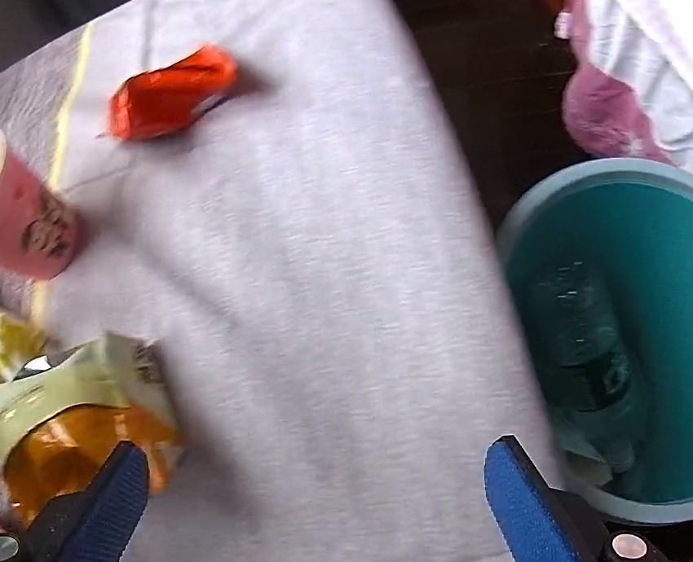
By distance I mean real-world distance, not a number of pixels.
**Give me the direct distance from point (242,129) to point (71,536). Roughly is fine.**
Best guess: 26 cm.

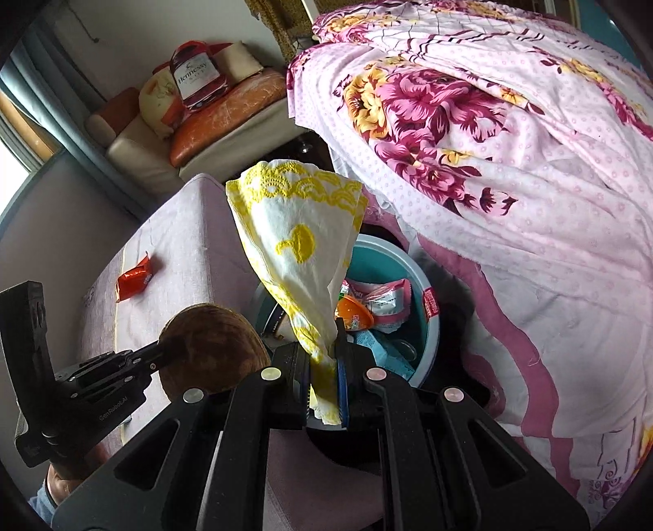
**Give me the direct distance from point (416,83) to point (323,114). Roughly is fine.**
Best guess: 21 cm.

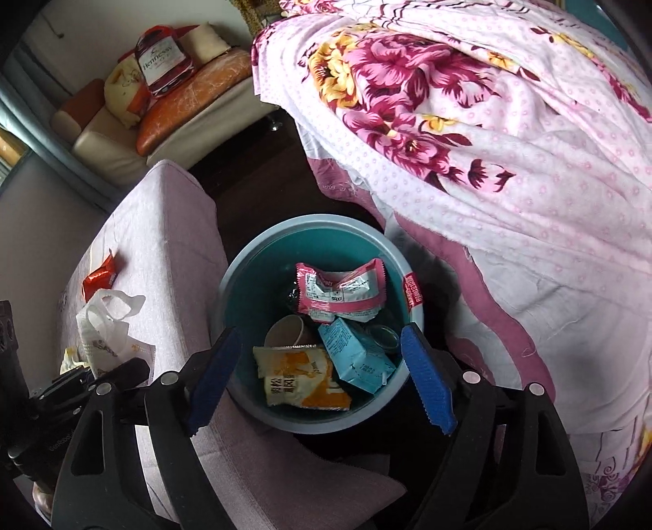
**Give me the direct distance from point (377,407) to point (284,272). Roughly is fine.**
Best guess: 21 cm.

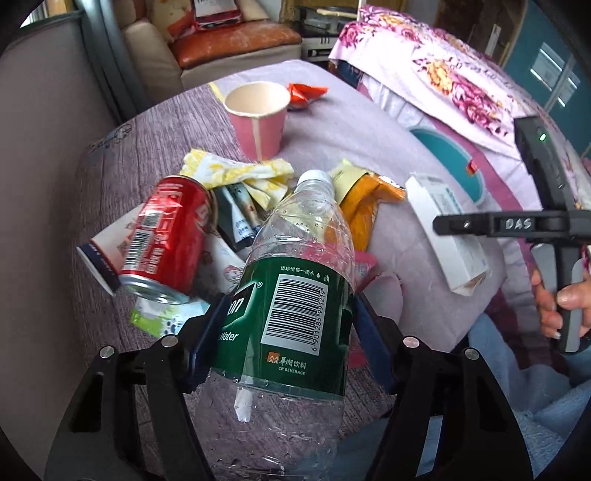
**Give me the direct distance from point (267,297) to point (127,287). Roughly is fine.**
Best guess: 12 cm.

